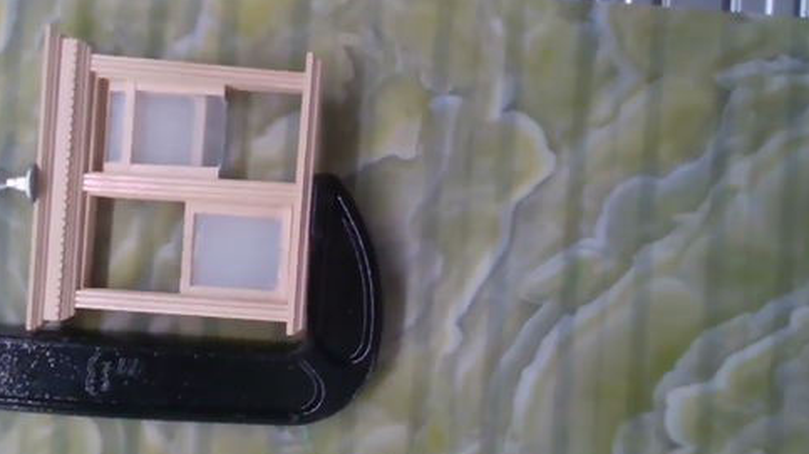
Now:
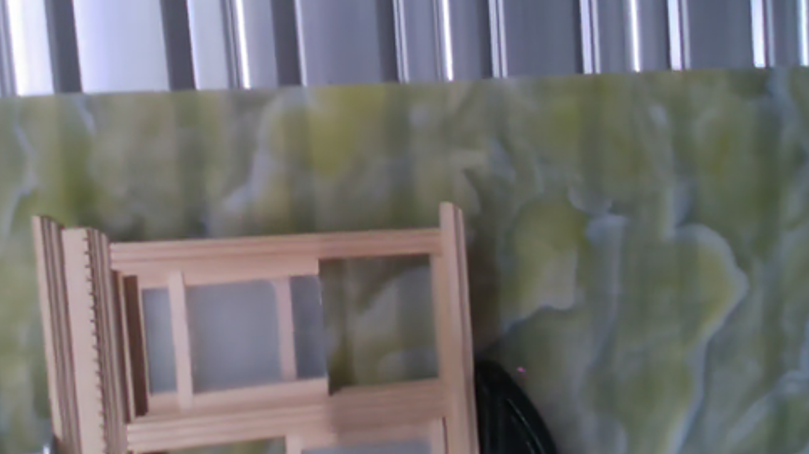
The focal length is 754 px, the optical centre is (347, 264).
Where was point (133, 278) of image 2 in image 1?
[105, 81]
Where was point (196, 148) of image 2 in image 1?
[162, 7]
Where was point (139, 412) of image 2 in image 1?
[95, 169]
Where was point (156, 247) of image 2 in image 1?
[120, 60]
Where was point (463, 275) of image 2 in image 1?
[314, 105]
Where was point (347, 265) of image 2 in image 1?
[252, 101]
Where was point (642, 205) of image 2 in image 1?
[477, 91]
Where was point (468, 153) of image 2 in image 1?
[349, 35]
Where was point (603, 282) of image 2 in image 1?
[439, 143]
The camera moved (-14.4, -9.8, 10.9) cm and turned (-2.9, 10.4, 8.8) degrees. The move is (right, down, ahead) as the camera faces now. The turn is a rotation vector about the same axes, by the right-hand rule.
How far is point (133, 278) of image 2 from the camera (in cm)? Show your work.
In image 1: (105, 81)
Lens distortion: small
Corrected for the turn = (105, 81) rotated by (2.9, -10.4, -8.8) degrees = (-93, 77)
Shift in x = -93 − 133 = -226 px
Pixels from centre = -93 − 347 = -440 px
Depth = (focal length × move right − pixels from centre × move ahead) ÷ shift = (754 × (-14.4) − (-440) × 10.9) ÷ (-226) = (-10857.6 − (-4796)) ÷ (-226) = -6061.6 ÷ (-226) = 26.8 cm
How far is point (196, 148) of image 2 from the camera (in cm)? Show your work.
In image 1: (162, 7)
Lens distortion: small
Corrected for the turn = (162, 7) rotated by (2.9, -10.4, -8.8) degrees = (-41, -11)
Shift in x = -41 − 196 = -237 px
Pixels from centre = -41 − 347 = -388 px
Depth = (focal length × move right − pixels from centre × move ahead) ÷ shift = (754 × (-14.4) − (-388) × 10.9) ÷ (-237) = (-10857.6 − (-4229.2)) ÷ (-237) = -6628.4 ÷ (-237) = 28.0 cm
